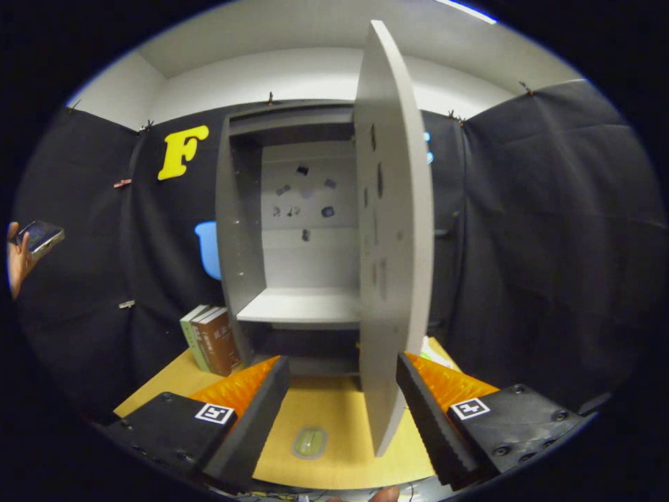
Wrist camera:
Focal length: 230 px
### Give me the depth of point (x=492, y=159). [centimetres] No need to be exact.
84 cm

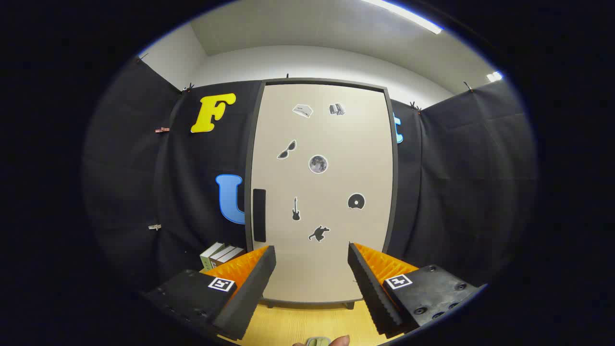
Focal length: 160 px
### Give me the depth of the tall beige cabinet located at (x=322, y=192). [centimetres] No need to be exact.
36 cm

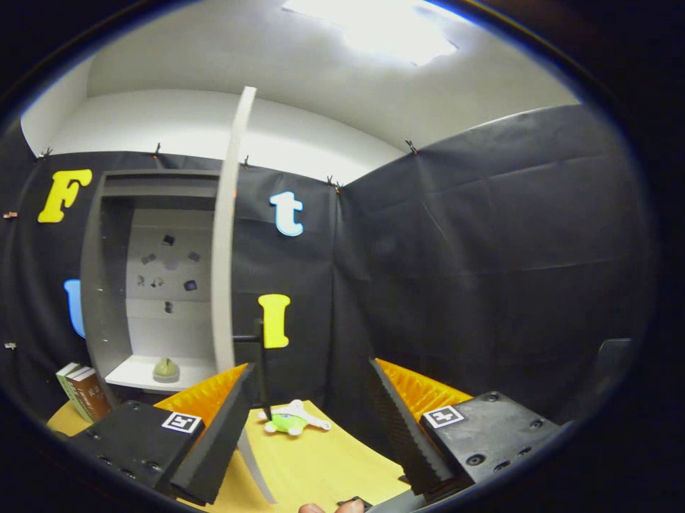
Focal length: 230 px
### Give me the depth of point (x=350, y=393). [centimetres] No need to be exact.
105 cm

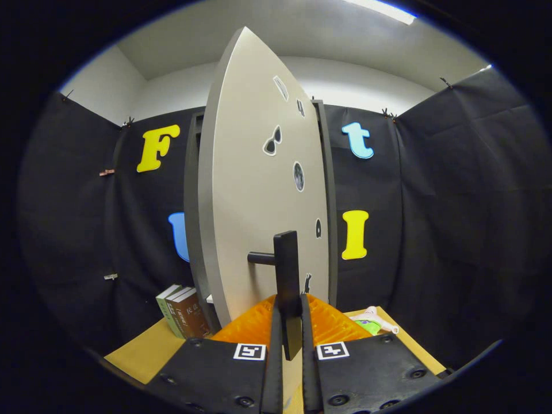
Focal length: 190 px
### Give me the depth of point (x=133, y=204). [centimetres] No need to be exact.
87 cm

